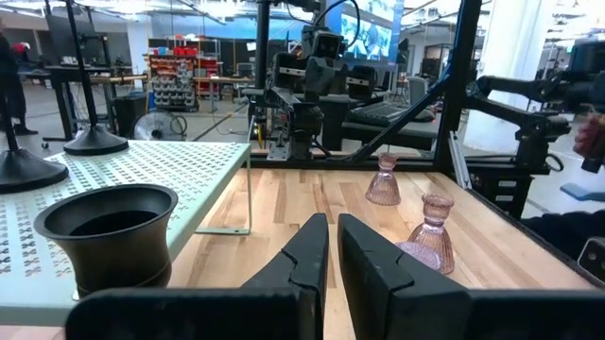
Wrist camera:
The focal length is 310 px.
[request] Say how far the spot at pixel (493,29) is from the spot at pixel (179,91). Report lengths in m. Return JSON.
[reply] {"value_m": 3.51}
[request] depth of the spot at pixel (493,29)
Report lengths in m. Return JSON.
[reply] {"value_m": 2.90}
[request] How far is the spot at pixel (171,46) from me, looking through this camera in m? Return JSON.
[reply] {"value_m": 3.74}
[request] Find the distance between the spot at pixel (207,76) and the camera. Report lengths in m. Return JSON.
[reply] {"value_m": 3.97}
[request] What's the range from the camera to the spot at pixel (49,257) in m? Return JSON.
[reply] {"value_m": 0.17}
